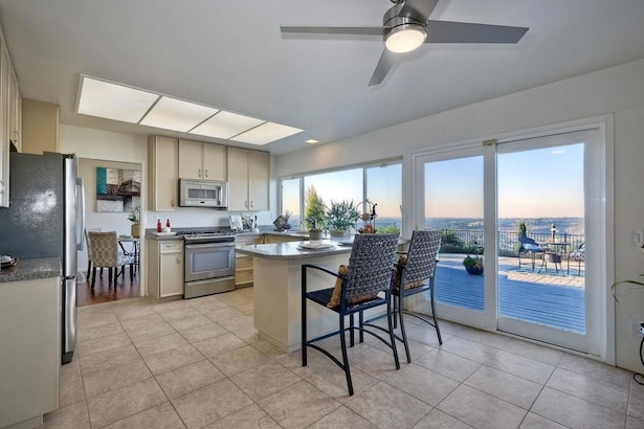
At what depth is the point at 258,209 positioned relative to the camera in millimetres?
5616

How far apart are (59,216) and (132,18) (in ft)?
5.37

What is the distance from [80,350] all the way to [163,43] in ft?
8.84

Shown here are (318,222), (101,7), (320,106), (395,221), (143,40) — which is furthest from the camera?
(318,222)

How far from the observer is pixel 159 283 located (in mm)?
4112

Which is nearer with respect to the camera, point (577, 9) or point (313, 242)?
point (577, 9)

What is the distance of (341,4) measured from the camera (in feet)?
5.39

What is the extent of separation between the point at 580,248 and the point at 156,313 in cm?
453

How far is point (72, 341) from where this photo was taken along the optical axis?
2442mm

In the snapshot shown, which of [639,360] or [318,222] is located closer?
[639,360]

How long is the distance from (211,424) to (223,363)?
0.71 meters

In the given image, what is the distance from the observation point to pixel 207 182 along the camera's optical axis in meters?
4.88

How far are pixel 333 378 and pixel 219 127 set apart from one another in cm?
341

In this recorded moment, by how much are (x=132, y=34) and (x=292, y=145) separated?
3285mm

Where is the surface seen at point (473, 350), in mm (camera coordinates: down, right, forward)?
(1208, 1353, 2633)

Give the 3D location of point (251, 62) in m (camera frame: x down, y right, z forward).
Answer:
(-1.18, -0.54, 2.29)

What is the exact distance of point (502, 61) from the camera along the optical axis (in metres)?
2.25

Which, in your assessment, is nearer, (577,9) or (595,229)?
(577,9)

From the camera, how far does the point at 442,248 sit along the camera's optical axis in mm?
3489

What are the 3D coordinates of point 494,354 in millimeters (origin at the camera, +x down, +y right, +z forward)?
(1205, 1490, 2549)

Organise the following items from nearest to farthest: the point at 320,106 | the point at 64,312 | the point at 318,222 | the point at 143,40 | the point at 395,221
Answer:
the point at 143,40, the point at 64,312, the point at 320,106, the point at 395,221, the point at 318,222

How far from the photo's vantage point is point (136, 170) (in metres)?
6.81

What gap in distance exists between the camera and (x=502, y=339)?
2.86 metres
